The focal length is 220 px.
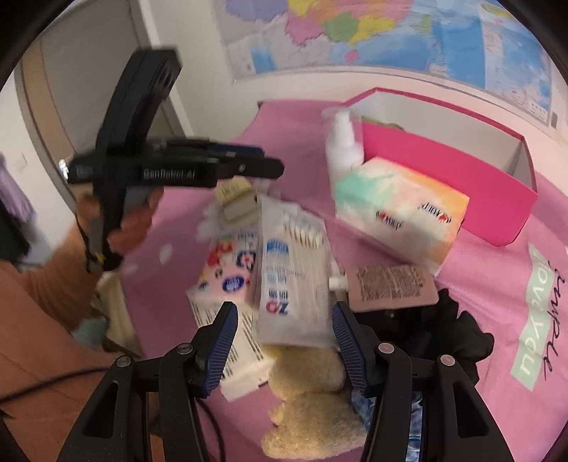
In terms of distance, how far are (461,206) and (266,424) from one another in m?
0.246

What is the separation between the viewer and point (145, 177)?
109 mm

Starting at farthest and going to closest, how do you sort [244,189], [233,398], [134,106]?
[244,189]
[233,398]
[134,106]

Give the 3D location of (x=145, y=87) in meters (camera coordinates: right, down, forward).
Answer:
(-0.084, -0.096, 0.083)

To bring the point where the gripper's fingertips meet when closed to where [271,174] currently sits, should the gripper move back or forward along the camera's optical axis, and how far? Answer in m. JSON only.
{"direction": "forward", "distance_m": 0.024}

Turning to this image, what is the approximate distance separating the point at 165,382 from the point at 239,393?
0.115 m

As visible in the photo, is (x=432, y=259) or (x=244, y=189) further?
(x=244, y=189)

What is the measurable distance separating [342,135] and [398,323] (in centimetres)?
18.3

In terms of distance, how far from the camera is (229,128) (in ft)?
2.814

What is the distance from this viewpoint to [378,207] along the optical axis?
176 mm

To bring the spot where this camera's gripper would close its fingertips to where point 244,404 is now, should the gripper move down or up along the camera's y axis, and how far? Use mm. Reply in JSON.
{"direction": "down", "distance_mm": 87}

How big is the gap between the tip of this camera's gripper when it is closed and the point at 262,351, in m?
0.050

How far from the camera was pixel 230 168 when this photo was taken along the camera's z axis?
0.128 metres

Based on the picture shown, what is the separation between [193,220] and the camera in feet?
0.984

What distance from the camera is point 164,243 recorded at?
0.922 feet

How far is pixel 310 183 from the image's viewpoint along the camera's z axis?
0.288 meters

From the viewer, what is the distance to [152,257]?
26.9 cm

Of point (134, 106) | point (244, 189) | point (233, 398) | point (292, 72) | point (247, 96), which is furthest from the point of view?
point (247, 96)

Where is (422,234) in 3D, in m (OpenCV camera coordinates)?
(0.111, -0.011, 0.153)

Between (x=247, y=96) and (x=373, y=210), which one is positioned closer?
(x=373, y=210)

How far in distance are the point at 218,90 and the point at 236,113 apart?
0.147 meters

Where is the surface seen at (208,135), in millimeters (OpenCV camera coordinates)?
(-443, -643, 1080)

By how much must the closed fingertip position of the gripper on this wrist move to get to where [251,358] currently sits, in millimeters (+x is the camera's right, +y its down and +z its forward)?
(-27, 46, 19)

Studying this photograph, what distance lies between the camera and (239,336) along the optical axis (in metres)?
0.162

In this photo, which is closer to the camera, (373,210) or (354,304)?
(354,304)

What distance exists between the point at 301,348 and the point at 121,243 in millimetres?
166

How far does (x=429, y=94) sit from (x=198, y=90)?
3.338 feet
